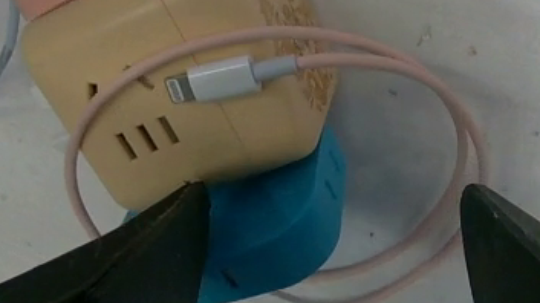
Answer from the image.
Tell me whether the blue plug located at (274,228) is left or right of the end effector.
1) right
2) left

2) left

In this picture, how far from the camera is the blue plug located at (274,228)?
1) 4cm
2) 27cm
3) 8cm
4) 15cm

4) 15cm

